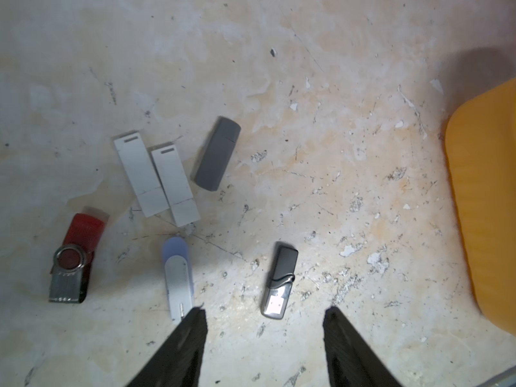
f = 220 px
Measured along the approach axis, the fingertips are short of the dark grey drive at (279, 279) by 6 cm.
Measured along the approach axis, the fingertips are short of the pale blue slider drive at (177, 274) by 5 cm.
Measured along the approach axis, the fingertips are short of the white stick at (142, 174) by 8 cm.
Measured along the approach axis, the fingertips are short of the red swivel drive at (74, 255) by 5 cm.
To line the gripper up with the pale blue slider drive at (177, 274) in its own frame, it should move 7 cm to the left and 3 cm down.
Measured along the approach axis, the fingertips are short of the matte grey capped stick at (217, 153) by 10 cm.
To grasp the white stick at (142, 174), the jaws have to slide left.
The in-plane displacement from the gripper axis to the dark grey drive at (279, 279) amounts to 1 cm to the right and 5 cm down.
